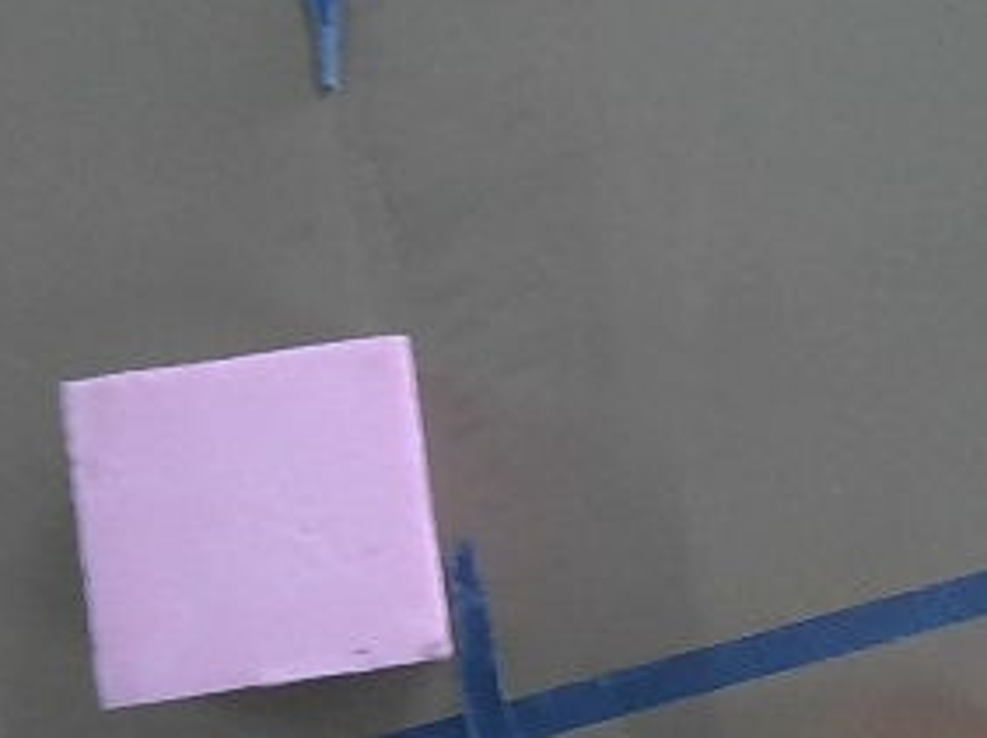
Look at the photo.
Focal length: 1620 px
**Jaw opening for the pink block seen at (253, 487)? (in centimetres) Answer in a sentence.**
The pink block seen at (253, 487) is roughly 6.3 centimetres across.

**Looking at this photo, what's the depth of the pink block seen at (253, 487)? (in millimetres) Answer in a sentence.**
Measured from the camera, the pink block seen at (253, 487) is 295 millimetres away.

